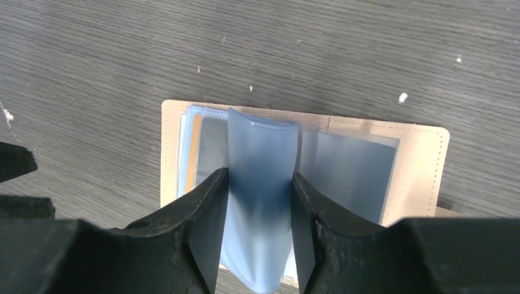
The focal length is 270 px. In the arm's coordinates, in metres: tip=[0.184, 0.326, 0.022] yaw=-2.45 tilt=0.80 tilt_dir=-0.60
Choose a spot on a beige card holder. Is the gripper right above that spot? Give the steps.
Beige card holder: at (414, 185)
Going straight down, the gripper lands at: (256, 177)
Gap right in the image: about 0.082 m
Gap up in the image: about -0.001 m
Image right, in the arm's axes = (cos(yaw), sin(yaw)) = (cos(-2.45), sin(-2.45)) = (-0.770, -0.638)
Image up, in the arm's axes = (-sin(yaw), cos(yaw)) = (0.638, -0.770)
Move = gap right * image right + gap up * image up = 0.082 * (-0.770, -0.638) + (-0.001) * (0.638, -0.770) = (-0.064, -0.052) m
New position = tip + move = (0.184, 0.326) + (-0.064, -0.052) = (0.120, 0.274) m
Length of the move = sqrt((-0.064)^2 + (-0.052)^2) = 0.082 m
Lined up (within 0.02 m)? 0.082 >= 0.02, so no
